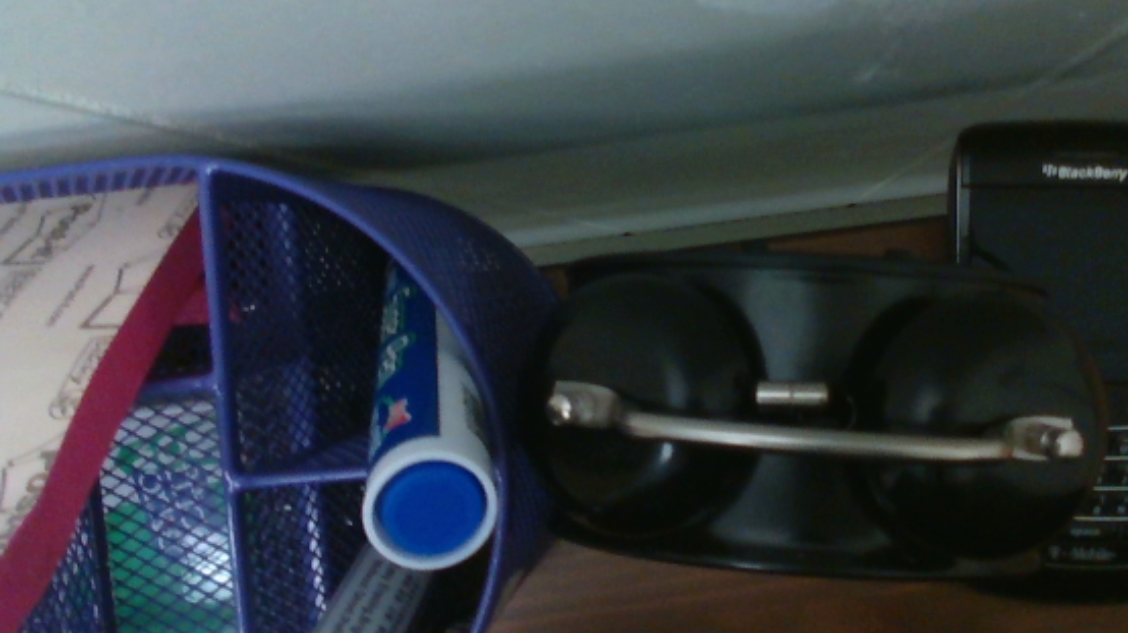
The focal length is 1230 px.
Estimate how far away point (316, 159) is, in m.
0.273
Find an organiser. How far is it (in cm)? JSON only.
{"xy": [273, 456], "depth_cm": 20.8}
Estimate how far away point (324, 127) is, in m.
0.230
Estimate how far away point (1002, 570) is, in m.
0.200
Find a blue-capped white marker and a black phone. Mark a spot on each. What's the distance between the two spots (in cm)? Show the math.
Blue-capped white marker: pixel (432, 493), depth ≈ 16.0 cm
Black phone: pixel (1096, 212), depth ≈ 27.3 cm
Offset in the image plane ≈ 13.1 cm
Depth offset = 27.3 - 16.0 = 11.3 cm
Distance = √(offset in the image plane² + depth offset²) = √(13.1² + 11.3²) = 17.3 cm
